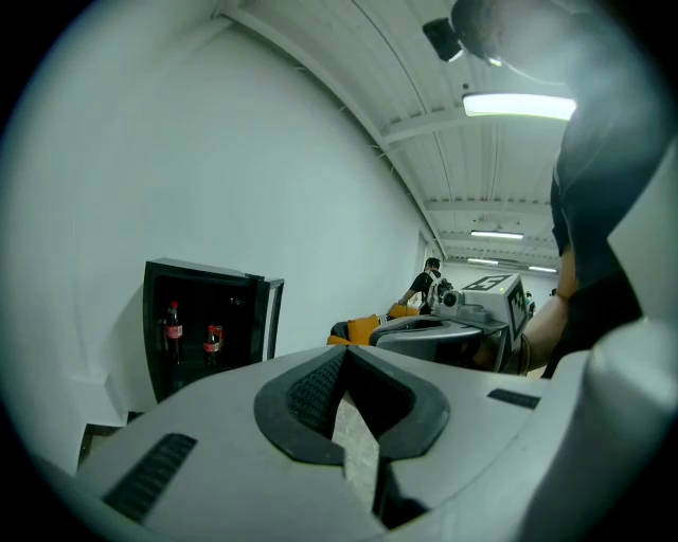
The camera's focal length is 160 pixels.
The point at 361,179 sits 1.52 m from the camera.
Looking through the camera, the point at 261,264 is about 0.93 m away.
From the lens, the point at 400,240 is about 2.41 m away.
In this image, the depth of the point at 336,200 is roughly 1.31 m.
